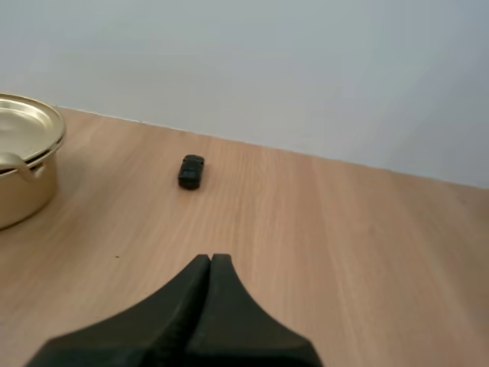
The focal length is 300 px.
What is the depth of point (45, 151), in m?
0.262
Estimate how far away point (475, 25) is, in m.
0.368
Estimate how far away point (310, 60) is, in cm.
40.9
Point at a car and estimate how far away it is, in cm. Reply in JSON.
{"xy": [191, 170], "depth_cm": 36.3}
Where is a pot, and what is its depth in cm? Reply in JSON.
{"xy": [27, 157], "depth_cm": 24.2}
